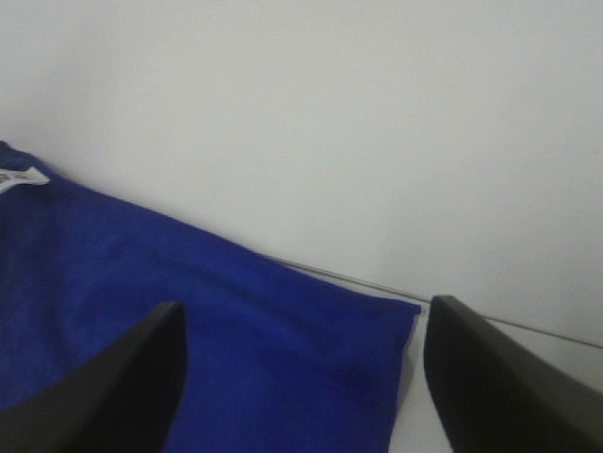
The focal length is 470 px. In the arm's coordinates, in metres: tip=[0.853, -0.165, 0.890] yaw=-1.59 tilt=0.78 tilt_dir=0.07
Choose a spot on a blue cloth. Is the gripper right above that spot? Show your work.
Blue cloth: at (296, 354)
Where the gripper would land: (319, 378)
Error right in the picture ≈ -0.013 m
Error up in the picture ≈ 0.014 m
Picture right, in the arm's axes = (cos(yaw), sin(yaw)) = (cos(-1.59), sin(-1.59)) = (-0.019, -1.000)
Picture up, in the arm's axes = (-sin(yaw), cos(yaw)) = (1.000, -0.019)
Move = error right × picture right + error up × picture up = -0.013 × (-0.019, -1.000) + 0.014 × (1.000, -0.019) = (0.014, 0.013) m
Goal = tip + move = (0.853, -0.165) + (0.014, 0.013) = (0.867, -0.152) m
Length of the move = √(0.014² + 0.013²) = 0.019 m
Lined up (within 0.02 m)? 0.019 < 0.02, so yes
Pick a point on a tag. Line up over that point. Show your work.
Tag: at (11, 178)
Where the gripper would land: (319, 378)
Error right in the picture ≈ -0.191 m
Error up in the picture ≈ 0.119 m
Picture right, in the arm's axes = (cos(yaw), sin(yaw)) = (cos(-1.59), sin(-1.59)) = (-0.019, -1.000)
Picture up, in the arm's axes = (-sin(yaw), cos(yaw)) = (1.000, -0.019)
Move = error right × picture right + error up × picture up = -0.191 × (-0.019, -1.000) + 0.119 × (1.000, -0.019) = (0.123, 0.189) m
Goal = tip + move = (0.853, -0.165) + (0.123, 0.189) = (0.976, 0.024) m
Length of the move = √(0.123² + 0.189²) = 0.225 m
Already lined up (within 0.02 m)? 0.225 ≥ 0.02, so no
